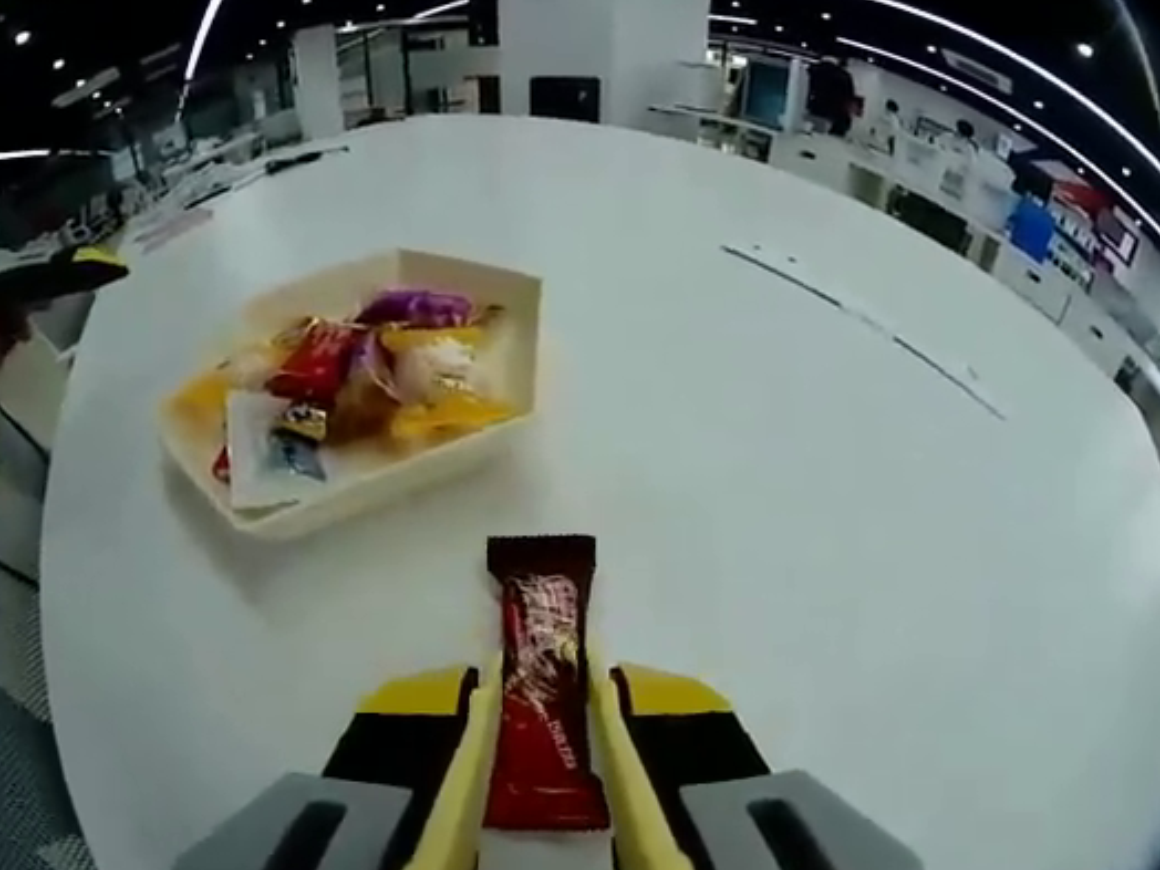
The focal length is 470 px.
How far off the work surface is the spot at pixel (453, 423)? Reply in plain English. Its height is 0.6 inches.
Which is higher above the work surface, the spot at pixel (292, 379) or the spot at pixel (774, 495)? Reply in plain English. The spot at pixel (292, 379) is higher.
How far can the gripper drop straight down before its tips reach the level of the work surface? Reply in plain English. The tips are 0.7 inches up.
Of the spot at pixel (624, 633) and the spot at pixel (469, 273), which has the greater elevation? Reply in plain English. The spot at pixel (469, 273) is higher.
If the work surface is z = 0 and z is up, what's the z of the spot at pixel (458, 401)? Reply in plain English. It's 0.8 inches up.
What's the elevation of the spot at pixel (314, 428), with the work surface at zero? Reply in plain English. Its height is 0.7 inches.
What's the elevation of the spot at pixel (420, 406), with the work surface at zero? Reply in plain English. It's 0.8 inches up.
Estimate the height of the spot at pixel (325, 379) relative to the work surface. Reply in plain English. It's 1.2 inches up.
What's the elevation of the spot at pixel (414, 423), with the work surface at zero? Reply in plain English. It's 0.7 inches up.
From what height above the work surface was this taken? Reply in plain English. The camera is at 5.9 inches.
